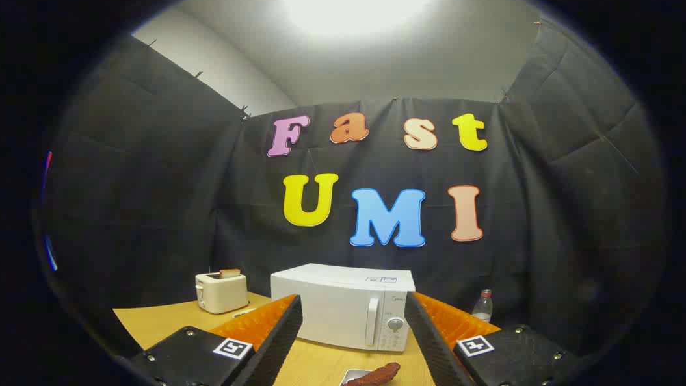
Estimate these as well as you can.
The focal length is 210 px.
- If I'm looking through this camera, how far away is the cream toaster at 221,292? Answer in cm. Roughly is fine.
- around 60 cm
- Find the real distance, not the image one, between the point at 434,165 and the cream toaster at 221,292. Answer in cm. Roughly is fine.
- around 112 cm
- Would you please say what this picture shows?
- It shows a gripper's view of a table with a white microwave and a cream toaster, in front of a black backdrop decorated with colourful letters.
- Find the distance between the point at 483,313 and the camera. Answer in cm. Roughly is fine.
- around 38 cm
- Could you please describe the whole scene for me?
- A wooden-coloured table stands in a space lined with black fabric, where colourful letters on the back wall spell "Fast UMI". On the table are a white microwave, a cream toaster and a clear bottle, with a reddish-brown item on a light-coloured dish or tray at the front. The two jaws of a gripper, with black and orange parts and square markers, reach in from the bottom of the view.
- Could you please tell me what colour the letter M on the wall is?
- The letter M is blue.
